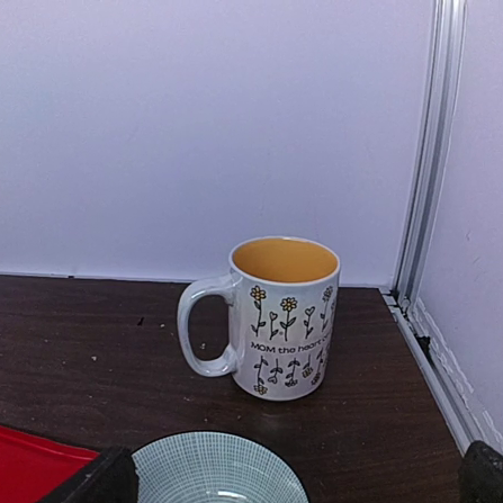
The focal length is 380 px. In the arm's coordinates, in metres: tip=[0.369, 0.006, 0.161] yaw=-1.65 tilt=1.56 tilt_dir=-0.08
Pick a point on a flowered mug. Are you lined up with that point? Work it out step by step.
Flowered mug: pixel (283, 315)
Spot straight below the gripper: below the image
Error right in the image: about -0.004 m
Error up in the image: about 0.177 m
Image right, in the arm's axes = (cos(yaw), sin(yaw)) = (cos(-1.65), sin(-1.65)) = (-0.079, -0.997)
Image up, in the arm's axes = (-sin(yaw), cos(yaw)) = (0.997, -0.079)
Move = error right * image right + error up * image up = -0.004 * (-0.079, -0.997) + 0.177 * (0.997, -0.079) = (0.177, -0.010) m
New position = tip + move = (0.369, 0.006) + (0.177, -0.010) = (0.546, -0.004) m
Distance to move = sqrt(0.177^2 + (-0.010)^2) = 0.177 m
Lined up (within 0.02 m)? 0.177 >= 0.02, so no
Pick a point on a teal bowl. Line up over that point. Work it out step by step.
Teal bowl: pixel (219, 495)
Spot straight below the gripper: below the image
Error right in the image: about -0.038 m
Error up in the image: about 0.066 m
Image right, in the arm's axes = (cos(yaw), sin(yaw)) = (cos(-1.65), sin(-1.65)) = (-0.079, -0.997)
Image up, in the arm's axes = (-sin(yaw), cos(yaw)) = (0.997, -0.079)
Move = error right * image right + error up * image up = -0.038 * (-0.079, -0.997) + 0.066 * (0.997, -0.079) = (0.069, 0.033) m
New position = tip + move = (0.369, 0.006) + (0.069, 0.033) = (0.438, 0.039) m
Distance to move = sqrt(0.069^2 + 0.033^2) = 0.076 m
Lined up before moving (within 0.02 m)? 0.076 >= 0.02, so no
